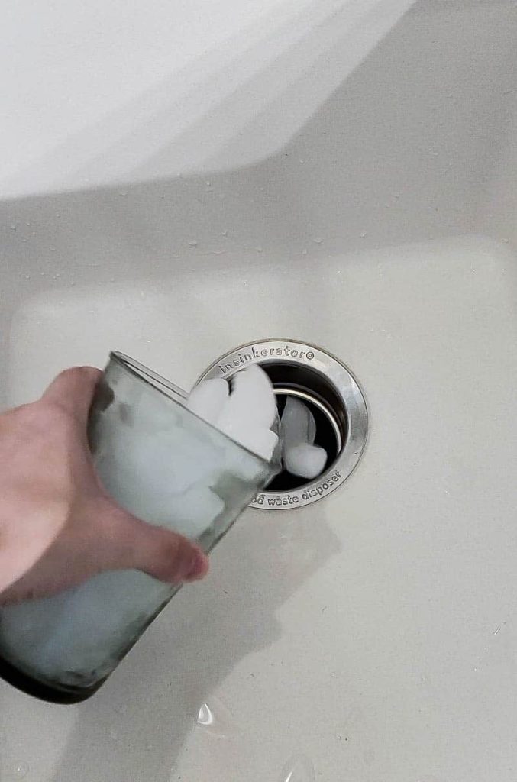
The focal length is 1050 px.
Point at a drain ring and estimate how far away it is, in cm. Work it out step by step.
Location: (321, 395)
Edges: (278, 339), (340, 485)
Span in pixels = √((340 − 278)² + (485 − 339)²) = 159 px
True span ≈ 10.0 cm
Distance = focal length × true span ÷ span in pixels = 1050 × 10.0 ÷ 159 = 66.0 cm
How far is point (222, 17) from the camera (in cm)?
56.0
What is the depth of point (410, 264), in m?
0.68
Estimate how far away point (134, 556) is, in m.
0.45
